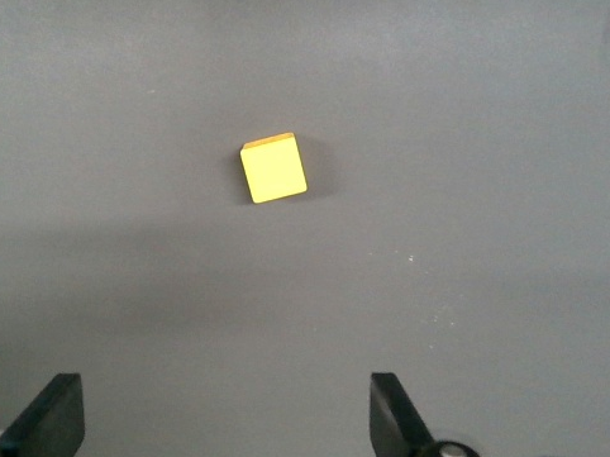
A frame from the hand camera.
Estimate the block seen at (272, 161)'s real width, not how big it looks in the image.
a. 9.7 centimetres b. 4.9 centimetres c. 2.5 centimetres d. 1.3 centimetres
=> b
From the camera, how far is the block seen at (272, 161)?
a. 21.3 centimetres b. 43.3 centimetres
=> b
